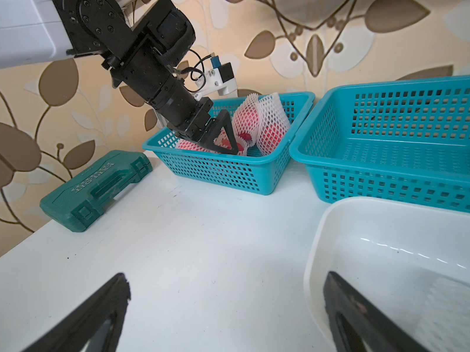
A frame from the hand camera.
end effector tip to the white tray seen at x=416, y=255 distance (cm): 27
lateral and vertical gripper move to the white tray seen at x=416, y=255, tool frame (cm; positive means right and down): [23, 10]
